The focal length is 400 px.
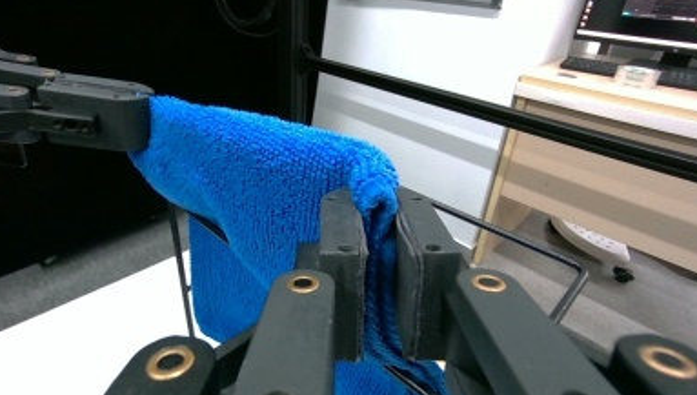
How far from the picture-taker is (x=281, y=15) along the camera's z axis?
53.22 inches

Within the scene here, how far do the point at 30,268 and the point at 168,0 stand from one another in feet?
3.47

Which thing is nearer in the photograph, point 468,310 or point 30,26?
point 468,310

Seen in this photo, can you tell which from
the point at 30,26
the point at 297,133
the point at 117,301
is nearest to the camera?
the point at 297,133

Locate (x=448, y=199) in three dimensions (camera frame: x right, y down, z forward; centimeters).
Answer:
(38.1, 0.7, 152.7)

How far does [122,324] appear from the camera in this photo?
0.46 meters

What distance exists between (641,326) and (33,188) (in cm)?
204.3

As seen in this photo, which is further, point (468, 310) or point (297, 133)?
point (297, 133)

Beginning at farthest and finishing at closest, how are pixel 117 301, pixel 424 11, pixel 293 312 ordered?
1. pixel 424 11
2. pixel 117 301
3. pixel 293 312

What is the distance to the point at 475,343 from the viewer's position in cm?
6.2

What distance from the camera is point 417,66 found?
140.3 cm

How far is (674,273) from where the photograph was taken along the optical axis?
159.5 centimetres

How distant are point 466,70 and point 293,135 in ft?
4.25

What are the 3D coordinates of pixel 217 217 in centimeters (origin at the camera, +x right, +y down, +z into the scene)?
(-5.6, 0.9, 16.7)

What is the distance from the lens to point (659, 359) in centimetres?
5.5

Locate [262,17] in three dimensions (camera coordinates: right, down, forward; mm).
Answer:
(-313, -658, 1425)

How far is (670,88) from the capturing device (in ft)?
3.73

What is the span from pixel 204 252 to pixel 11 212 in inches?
56.67

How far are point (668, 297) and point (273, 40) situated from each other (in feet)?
5.75

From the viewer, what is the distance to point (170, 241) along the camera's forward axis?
1590mm

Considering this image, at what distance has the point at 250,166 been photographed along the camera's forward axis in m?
0.14

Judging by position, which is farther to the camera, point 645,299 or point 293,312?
point 645,299

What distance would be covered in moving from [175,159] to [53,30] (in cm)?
118.6
